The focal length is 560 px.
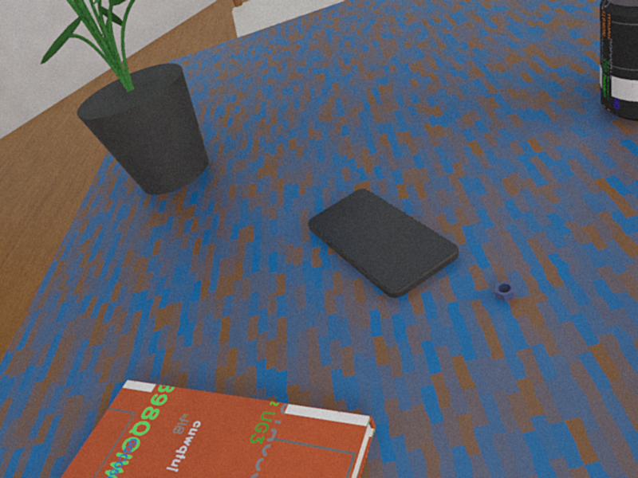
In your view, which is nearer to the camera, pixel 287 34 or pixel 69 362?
pixel 69 362

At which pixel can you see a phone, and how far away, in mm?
[383,242], 474 mm

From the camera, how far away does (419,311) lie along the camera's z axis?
413 millimetres

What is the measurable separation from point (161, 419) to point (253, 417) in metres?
0.07

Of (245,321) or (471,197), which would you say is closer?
(245,321)

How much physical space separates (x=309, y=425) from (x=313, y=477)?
3.5 cm

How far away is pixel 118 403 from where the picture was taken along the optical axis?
41.6cm

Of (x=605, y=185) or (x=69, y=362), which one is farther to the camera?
(x=69, y=362)

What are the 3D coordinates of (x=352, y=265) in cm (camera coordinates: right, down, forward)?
(2.8, 2.3, 47.3)

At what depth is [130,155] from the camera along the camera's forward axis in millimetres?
644

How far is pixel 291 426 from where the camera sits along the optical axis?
354 mm

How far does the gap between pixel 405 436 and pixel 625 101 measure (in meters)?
0.36

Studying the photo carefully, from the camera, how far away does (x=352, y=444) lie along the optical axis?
0.33 meters

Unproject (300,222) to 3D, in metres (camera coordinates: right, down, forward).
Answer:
(-0.018, -0.016, 0.549)

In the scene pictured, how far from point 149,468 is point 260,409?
80 mm

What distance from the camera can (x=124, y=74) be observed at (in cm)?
63.5

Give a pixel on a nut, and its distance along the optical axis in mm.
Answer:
(504, 287), 402 mm

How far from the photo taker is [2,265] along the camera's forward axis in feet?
6.69

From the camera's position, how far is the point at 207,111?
85.3 cm
